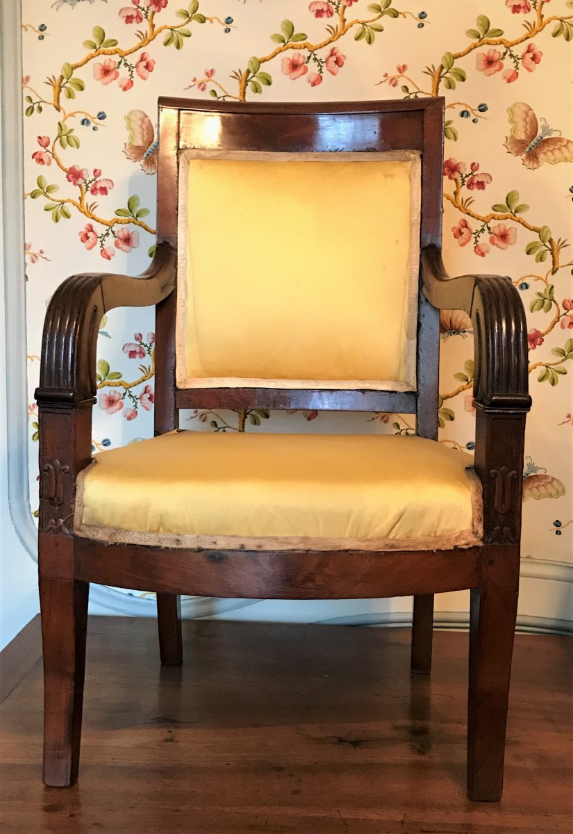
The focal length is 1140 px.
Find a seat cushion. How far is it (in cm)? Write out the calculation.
Location: (281, 491)
Opposite edges: (78, 491), (478, 495)
Size in the image = sqrt((478 - 78)^2 + (495 - 491)^2) = 400 px
True size ≈ 34.2 cm
Distance from the camera = focal length * true size / size in the image = 1140 * 34.2 / 400 = 97.5 cm
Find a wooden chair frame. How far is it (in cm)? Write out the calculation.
Location: (285, 568)
Opposite edges: (66, 784), (330, 108)
Size in the image = sqrt((330 - 66)^2 + (784 - 108)^2) = 726 px
True size ≈ 64.2 cm
Distance from the camera = focal length * true size / size in the image = 1140 * 64.2 / 726 = 100.8 cm
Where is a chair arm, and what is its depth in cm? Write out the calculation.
Location: (488, 331)
Opposite edges: (435, 246), (526, 409)
Size in the image = sqrt((526 - 435)^2 + (409 - 246)^2) = 187 px
True size ≈ 16.2 cm
Distance from the camera = focal length * true size / size in the image = 1140 * 16.2 / 187 = 98.8 cm
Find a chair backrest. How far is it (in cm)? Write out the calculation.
Location: (298, 256)
Opposite edges: (298, 406), (301, 105)
Size in the image = sqrt((301 - 298)^2 + (406 - 105)^2) = 301 px
True size ≈ 32.5 cm
Distance from the camera = focal length * true size / size in the image = 1140 * 32.5 / 301 = 123.1 cm
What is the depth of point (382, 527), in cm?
96.5
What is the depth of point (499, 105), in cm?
141.9
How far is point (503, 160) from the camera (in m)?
1.43
